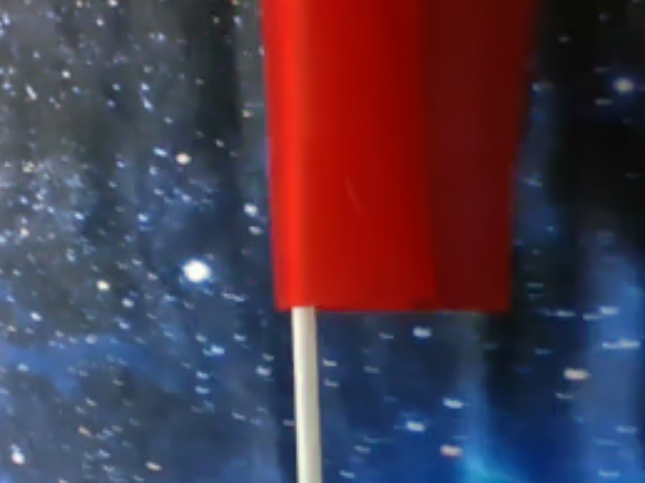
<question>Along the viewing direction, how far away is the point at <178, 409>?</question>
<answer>Roughly 41.8 cm.</answer>
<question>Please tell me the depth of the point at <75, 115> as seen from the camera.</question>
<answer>The camera is 42.4 cm from the point at <75, 115>.</answer>
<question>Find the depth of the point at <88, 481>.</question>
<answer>The camera is 42.8 cm from the point at <88, 481>.</answer>
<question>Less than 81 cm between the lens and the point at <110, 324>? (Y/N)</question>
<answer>Y</answer>
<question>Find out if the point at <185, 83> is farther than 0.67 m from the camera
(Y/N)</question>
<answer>N</answer>
